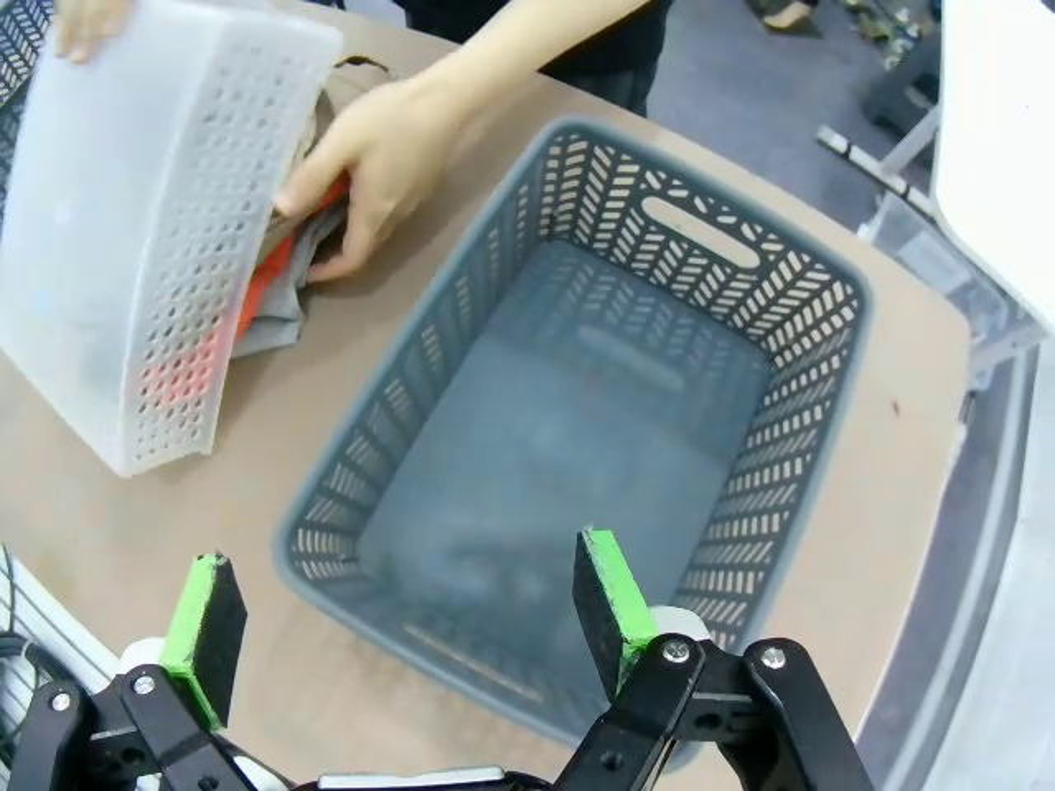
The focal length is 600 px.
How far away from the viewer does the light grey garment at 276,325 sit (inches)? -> Roughly 15.6 in from the viewpoint.
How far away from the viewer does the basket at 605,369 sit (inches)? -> Looks like 16.5 in.
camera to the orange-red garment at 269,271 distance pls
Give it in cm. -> About 35.3 cm.
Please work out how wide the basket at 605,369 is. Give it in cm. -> It's about 22.2 cm across.
